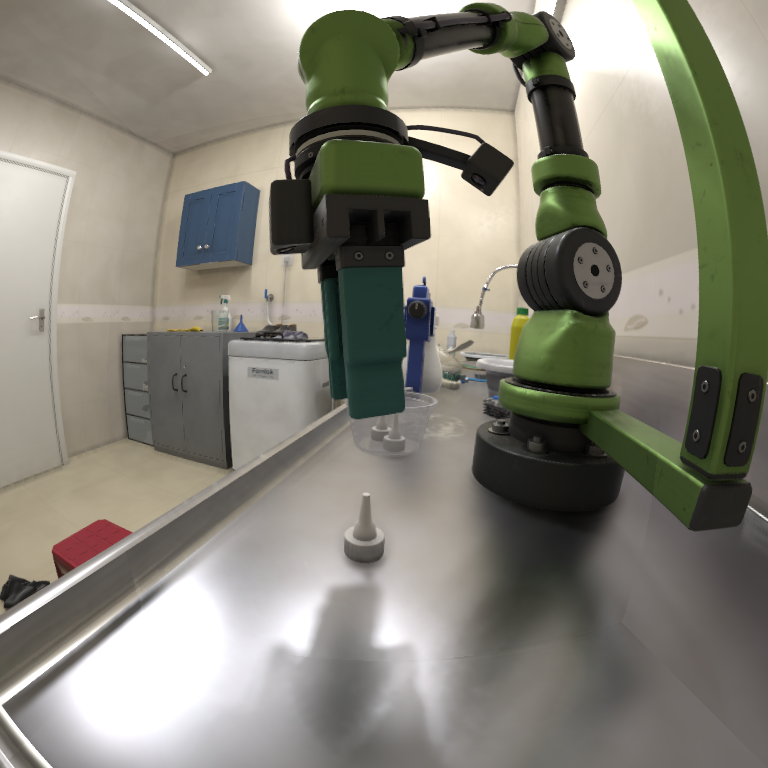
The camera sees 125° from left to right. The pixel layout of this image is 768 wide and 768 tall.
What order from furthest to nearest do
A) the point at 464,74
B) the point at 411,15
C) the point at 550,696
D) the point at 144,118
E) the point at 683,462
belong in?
1. the point at 144,118
2. the point at 464,74
3. the point at 411,15
4. the point at 683,462
5. the point at 550,696

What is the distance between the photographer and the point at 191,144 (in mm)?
2287

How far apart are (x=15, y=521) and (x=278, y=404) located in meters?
1.672

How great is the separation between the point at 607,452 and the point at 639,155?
0.679 metres

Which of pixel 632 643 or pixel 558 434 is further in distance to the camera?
pixel 558 434

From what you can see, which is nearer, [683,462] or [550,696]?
[550,696]

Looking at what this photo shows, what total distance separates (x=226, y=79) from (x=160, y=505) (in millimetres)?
2624

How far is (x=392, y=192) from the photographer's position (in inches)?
5.57

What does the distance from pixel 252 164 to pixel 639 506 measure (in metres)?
3.016

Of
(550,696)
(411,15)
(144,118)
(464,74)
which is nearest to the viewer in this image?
(550,696)

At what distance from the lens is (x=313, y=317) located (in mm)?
2333

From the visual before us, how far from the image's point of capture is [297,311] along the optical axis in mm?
2351

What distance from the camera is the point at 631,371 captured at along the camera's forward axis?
561 mm

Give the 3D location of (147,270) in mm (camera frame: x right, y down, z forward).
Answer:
(-2067, -992, 2488)

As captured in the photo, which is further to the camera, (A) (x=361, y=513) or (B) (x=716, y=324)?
(A) (x=361, y=513)

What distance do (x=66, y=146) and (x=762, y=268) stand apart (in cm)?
316.2

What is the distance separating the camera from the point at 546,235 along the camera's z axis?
0.319 meters

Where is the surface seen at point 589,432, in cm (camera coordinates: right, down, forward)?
(17.7, 4.2, 26.6)

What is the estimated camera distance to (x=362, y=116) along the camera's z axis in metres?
0.140

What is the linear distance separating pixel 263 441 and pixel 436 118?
7.929 feet

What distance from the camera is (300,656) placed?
0.123m

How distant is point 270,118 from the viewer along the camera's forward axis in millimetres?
2076

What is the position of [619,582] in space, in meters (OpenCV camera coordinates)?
(0.152, 0.128, 0.166)
